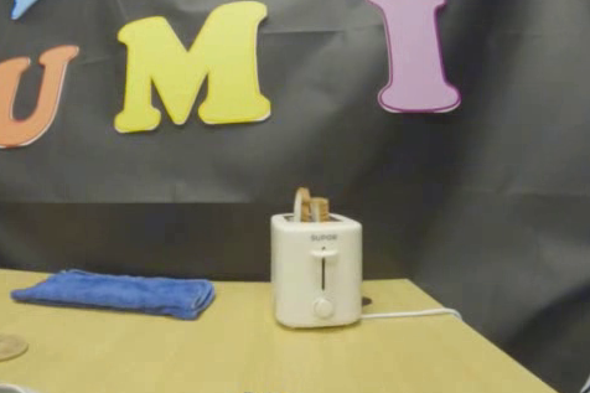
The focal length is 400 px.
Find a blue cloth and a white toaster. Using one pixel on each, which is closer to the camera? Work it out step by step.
Blue cloth: pixel (179, 298), depth ≈ 62.5 cm
White toaster: pixel (316, 248), depth ≈ 52.1 cm
Compare the depths: 52.1 < 62.5
Closer to the camera: white toaster
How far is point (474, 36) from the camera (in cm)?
60.5
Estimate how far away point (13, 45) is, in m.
0.863
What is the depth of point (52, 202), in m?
0.836
